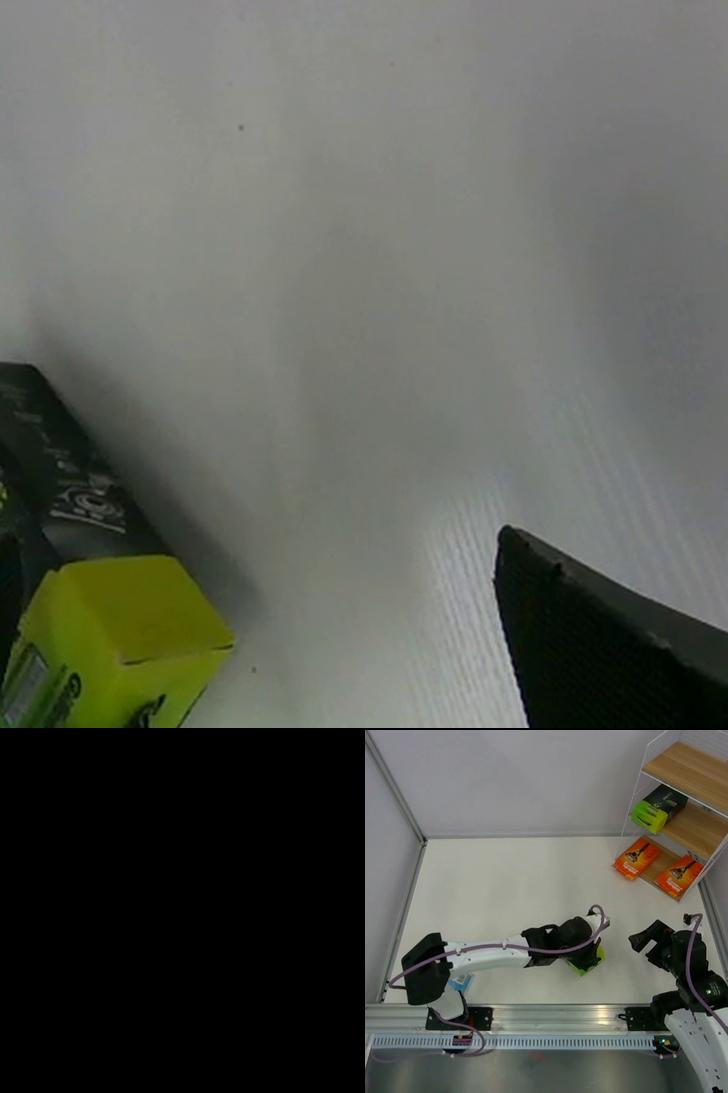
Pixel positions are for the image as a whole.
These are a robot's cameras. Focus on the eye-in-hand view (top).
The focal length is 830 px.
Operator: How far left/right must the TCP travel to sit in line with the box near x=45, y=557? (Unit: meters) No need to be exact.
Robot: 0.07 m left
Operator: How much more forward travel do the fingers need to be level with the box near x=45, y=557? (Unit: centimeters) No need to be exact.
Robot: 7 cm
